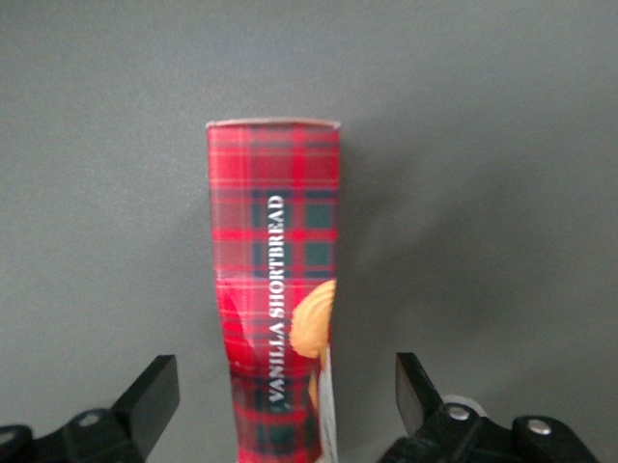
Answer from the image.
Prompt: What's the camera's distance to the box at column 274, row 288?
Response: 13.1 cm

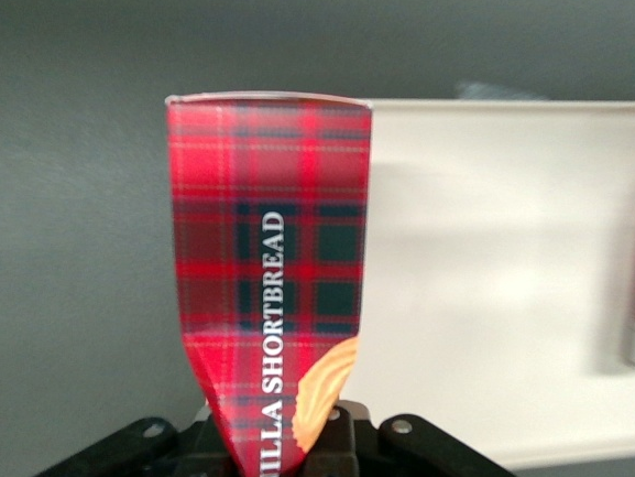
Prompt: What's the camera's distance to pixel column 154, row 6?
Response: 25.8 cm

